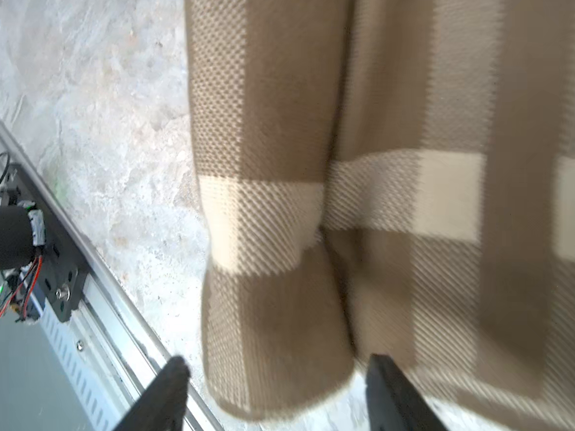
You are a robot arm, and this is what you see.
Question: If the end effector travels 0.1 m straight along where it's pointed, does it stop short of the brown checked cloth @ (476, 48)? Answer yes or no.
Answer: no

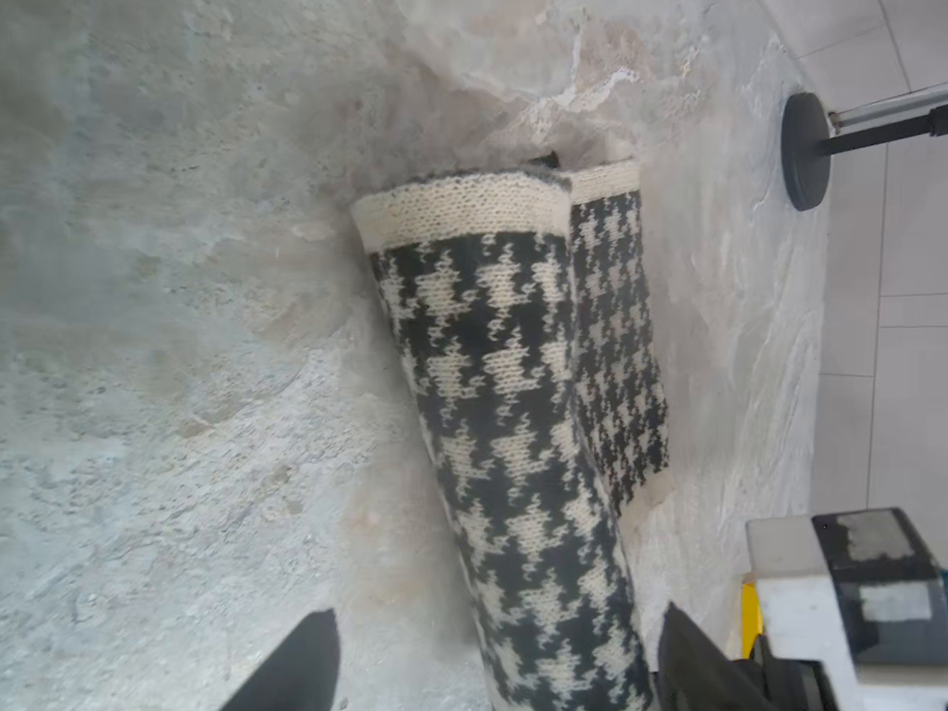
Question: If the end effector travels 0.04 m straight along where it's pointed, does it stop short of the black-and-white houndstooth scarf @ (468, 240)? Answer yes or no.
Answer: yes

